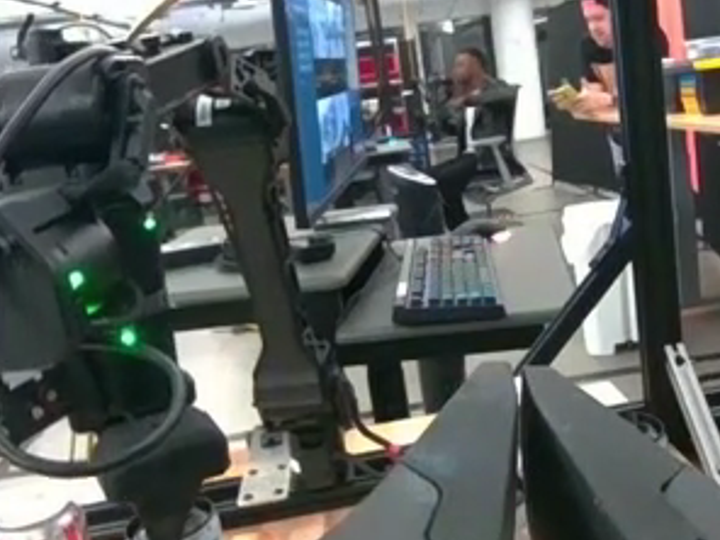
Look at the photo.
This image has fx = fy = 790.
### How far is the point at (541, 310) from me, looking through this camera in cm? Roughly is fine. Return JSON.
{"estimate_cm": 109}

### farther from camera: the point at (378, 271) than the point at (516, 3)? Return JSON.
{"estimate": false}

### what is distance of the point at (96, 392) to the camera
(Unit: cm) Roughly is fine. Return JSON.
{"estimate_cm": 44}

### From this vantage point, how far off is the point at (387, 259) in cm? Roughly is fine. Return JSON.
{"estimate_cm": 145}

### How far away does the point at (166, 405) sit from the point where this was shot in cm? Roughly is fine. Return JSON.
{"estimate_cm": 45}

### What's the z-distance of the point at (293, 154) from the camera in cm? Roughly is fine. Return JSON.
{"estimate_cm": 107}

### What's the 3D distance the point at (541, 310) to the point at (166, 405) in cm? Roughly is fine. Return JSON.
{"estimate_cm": 74}

